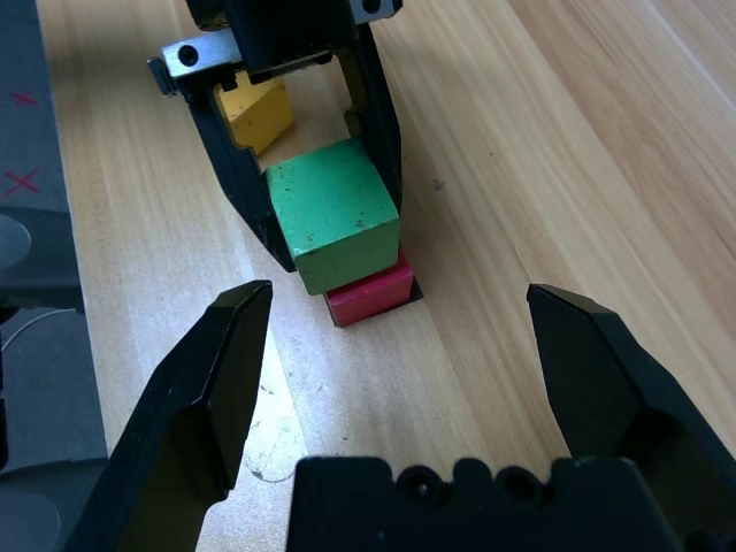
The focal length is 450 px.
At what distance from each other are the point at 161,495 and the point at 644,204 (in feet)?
0.93

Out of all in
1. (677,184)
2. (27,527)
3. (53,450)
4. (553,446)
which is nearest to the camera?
(553,446)

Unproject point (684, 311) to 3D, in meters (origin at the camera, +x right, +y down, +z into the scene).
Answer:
(0.170, 0.019, 0.236)

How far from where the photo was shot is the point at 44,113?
4.089 ft

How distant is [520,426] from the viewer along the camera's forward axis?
0.22 metres

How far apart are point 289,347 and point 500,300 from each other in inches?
4.56

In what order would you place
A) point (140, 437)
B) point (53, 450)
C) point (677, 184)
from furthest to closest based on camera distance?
1. point (53, 450)
2. point (677, 184)
3. point (140, 437)

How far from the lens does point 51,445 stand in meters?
0.98

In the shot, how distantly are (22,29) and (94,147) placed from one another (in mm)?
1548

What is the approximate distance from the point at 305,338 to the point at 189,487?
0.16 m

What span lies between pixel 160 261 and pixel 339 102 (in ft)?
0.49

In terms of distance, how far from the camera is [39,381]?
103.3cm

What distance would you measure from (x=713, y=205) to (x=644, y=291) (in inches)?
2.84

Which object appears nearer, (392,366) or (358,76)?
(358,76)

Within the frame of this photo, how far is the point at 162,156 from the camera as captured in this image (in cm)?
28.4

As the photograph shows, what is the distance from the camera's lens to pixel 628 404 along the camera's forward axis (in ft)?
0.27

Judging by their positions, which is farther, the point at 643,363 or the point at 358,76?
the point at 358,76

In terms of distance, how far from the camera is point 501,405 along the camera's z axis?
222 millimetres

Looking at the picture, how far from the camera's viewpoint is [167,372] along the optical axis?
0.09 meters

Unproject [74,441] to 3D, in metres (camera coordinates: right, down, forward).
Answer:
(-0.629, 0.362, 0.981)

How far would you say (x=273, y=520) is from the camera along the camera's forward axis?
0.21 metres

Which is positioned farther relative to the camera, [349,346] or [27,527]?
[27,527]

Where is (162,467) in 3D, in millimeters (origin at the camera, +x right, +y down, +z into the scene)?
(-31, 30, 70)
